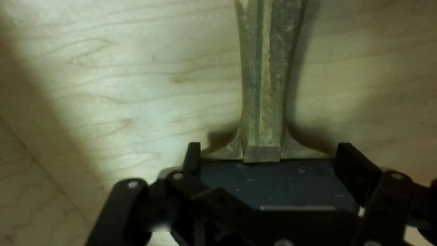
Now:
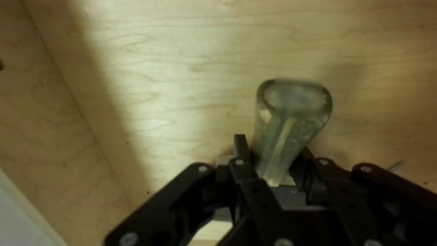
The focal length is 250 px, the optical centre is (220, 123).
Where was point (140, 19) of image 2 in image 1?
[88, 17]
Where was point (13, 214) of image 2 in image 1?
out of view
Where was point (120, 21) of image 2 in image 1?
[60, 23]
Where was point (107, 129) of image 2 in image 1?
[72, 174]
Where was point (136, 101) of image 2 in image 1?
[104, 133]
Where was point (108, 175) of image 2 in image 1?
[82, 233]
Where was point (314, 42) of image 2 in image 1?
[343, 20]
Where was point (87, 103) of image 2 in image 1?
[38, 144]
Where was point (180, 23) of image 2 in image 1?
[147, 16]
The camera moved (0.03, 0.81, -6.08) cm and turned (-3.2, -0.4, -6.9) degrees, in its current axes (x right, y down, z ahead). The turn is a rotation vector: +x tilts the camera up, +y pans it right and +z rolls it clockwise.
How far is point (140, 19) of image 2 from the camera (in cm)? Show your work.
Same point in image 1: (88, 17)
Lens distortion: small
With the camera's turn undone = (88, 17) rotated by (3.2, 0.4, 6.9) degrees = (101, -15)
Shift in x = 101 - 140 = -39 px
Pixels from centre = 101 - 220 = -119 px
Depth = (focal length * move right - pixels from centre * move ahead) / shift = (250 * 0.03 - (-119) * (-6.08)) / (-39) = (7.5 - 723.52) / (-39) = -716.02 / (-39) = 18.4 cm
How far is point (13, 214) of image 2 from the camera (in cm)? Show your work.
Same point in image 1: out of view, so can't triangulate
Depth ≈ 17.3 cm
